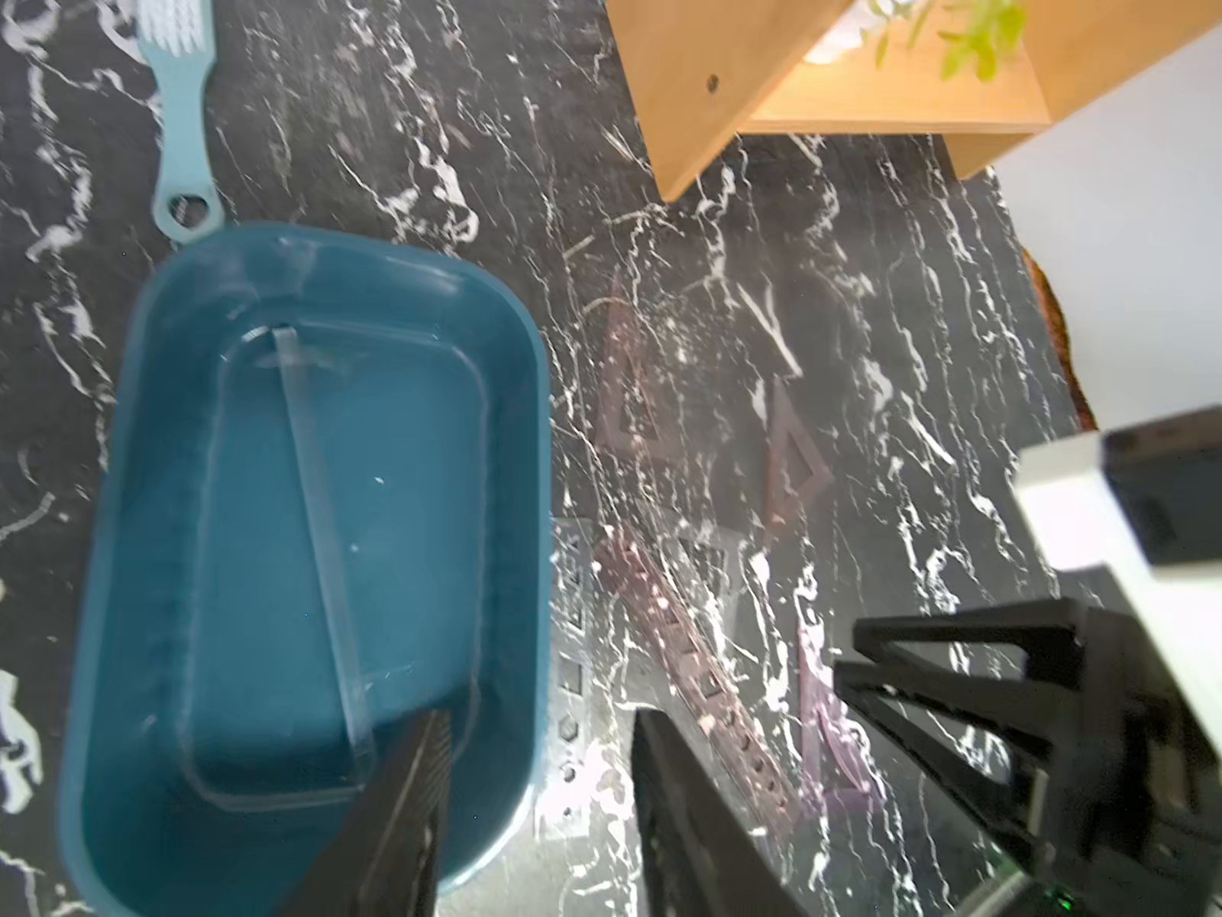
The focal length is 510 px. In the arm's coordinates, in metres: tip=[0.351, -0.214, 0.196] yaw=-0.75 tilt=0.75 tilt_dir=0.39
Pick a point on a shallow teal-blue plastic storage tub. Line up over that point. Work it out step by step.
Shallow teal-blue plastic storage tub: at (148, 554)
Going straight down, the gripper lands at: (413, 624)
Error right in the picture ≈ -0.109 m
Error up in the picture ≈ 0.032 m
Picture right, in the arm's axes = (cos(yaw), sin(yaw)) = (cos(-0.75), sin(-0.75)) = (0.732, -0.682)
Picture up, in the arm's axes = (-sin(yaw), cos(yaw)) = (0.682, 0.732)
Move = error right · picture right + error up · picture up = -0.109 · (0.732, -0.682) + 0.032 · (0.682, 0.732) = (-0.058, 0.098) m
Target = tip + move = (0.351, -0.214) + (-0.058, 0.098) = (0.293, -0.116) m
Distance to move = √((-0.058)² + 0.098²) = 0.114 m
Lined up before the move (within 0.02 m)? 0.114 ≥ 0.02, so no
